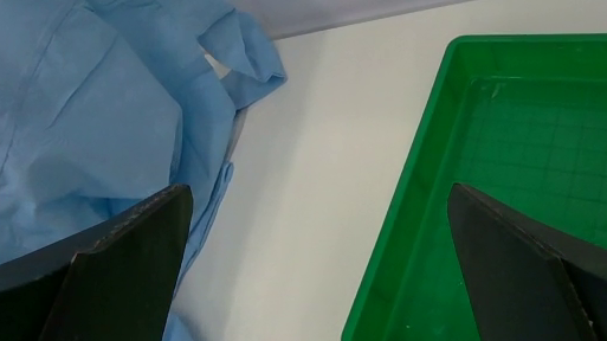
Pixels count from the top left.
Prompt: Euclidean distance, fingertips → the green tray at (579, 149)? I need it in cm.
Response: ~41.0 centimeters

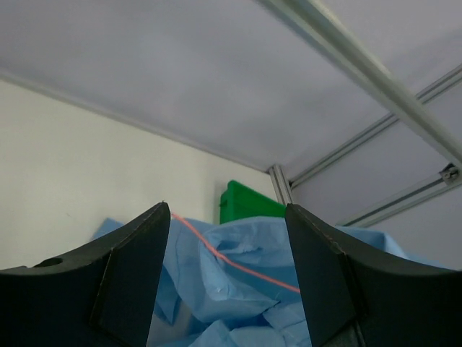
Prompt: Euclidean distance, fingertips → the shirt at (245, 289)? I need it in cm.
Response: ~19.7 centimeters

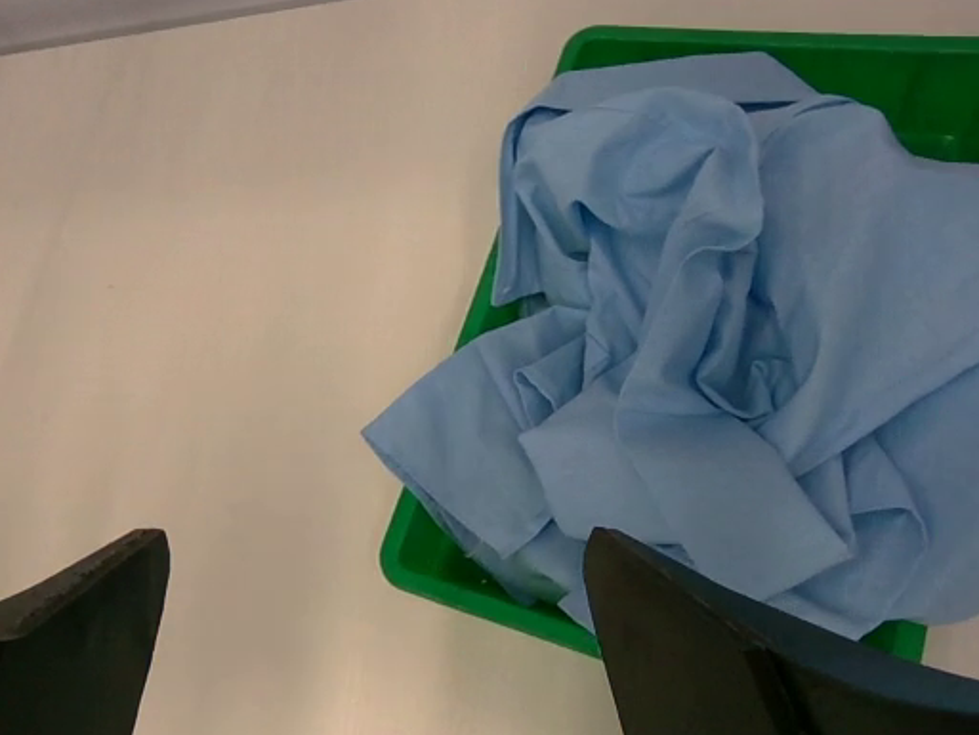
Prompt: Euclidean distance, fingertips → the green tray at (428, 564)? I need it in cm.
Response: ~27.9 centimeters

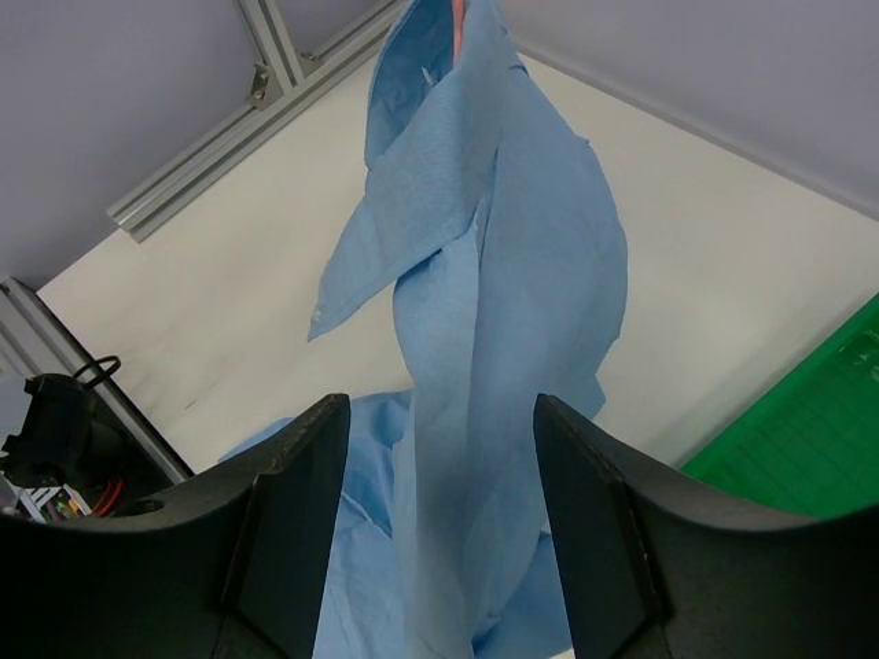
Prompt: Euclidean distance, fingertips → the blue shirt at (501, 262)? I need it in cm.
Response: ~6.2 centimeters

